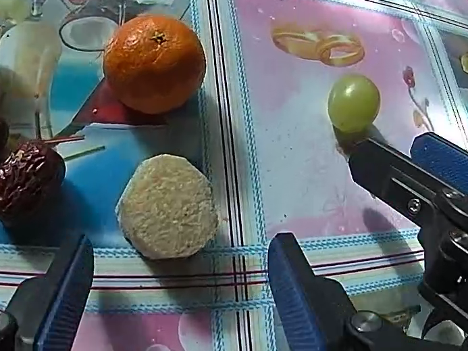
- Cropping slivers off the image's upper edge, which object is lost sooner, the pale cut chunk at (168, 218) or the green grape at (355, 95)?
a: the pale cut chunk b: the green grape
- b
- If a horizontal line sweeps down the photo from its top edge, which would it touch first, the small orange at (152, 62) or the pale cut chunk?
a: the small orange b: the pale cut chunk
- a
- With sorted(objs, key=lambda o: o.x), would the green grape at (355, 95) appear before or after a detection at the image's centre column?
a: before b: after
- b
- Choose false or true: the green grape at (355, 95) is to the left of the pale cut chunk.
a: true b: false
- b
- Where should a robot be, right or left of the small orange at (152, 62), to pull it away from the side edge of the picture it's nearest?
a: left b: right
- b
